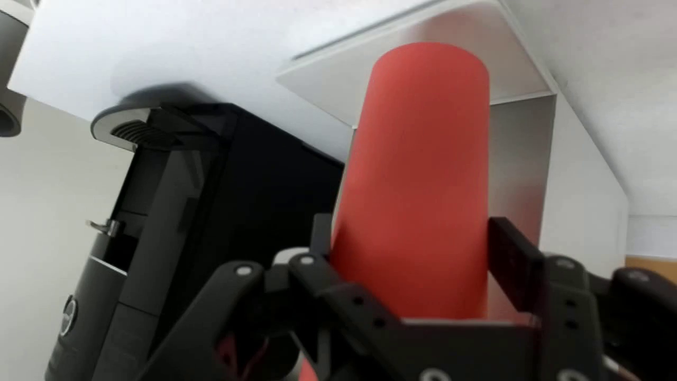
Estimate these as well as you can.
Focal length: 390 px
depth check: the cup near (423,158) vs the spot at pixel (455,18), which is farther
The spot at pixel (455,18), by depth.

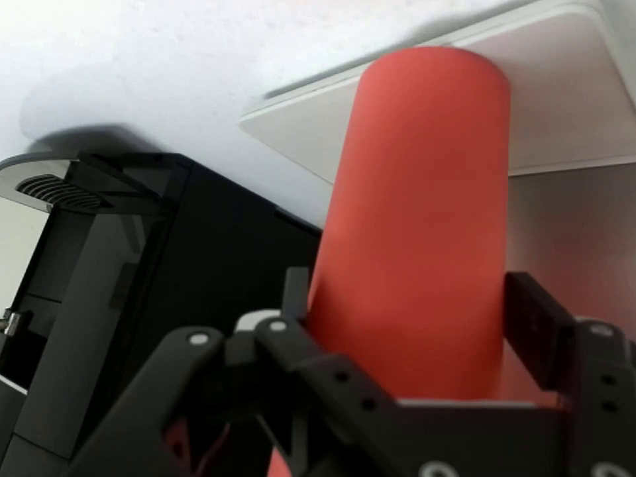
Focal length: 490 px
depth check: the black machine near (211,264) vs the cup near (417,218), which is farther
The black machine, by depth.

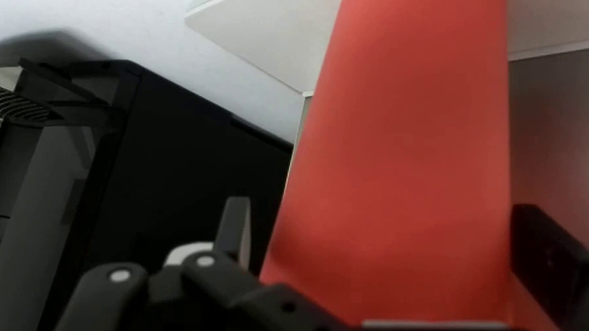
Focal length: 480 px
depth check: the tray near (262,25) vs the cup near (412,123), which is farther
The tray, by depth.

